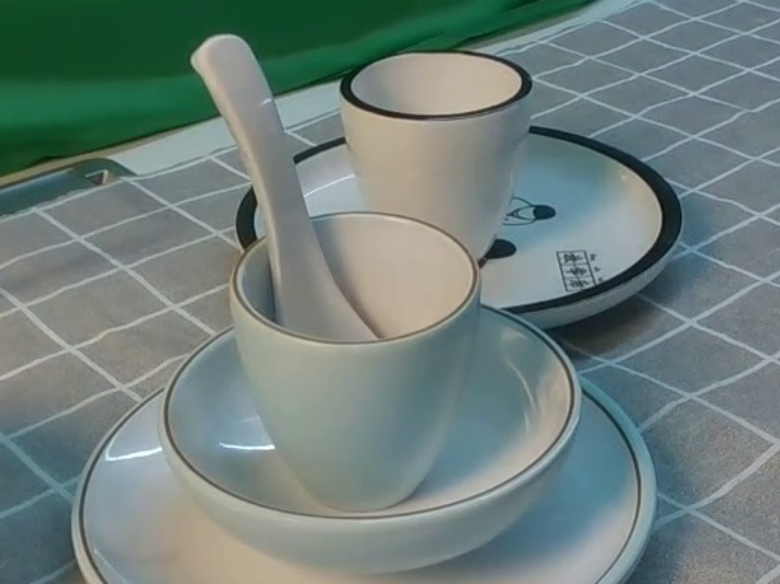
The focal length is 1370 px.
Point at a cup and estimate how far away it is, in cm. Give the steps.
Location: (355, 400)
Opposite edges: (243, 362), (468, 362)
Apparent span = 468 - 243 = 225 px
True span: about 6.5 cm
Distance from the camera = focal length * true span / apparent span = 1370 * 6.5 / 225 = 39.6 cm
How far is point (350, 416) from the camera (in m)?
0.389
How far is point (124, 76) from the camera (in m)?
0.693
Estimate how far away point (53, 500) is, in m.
0.454
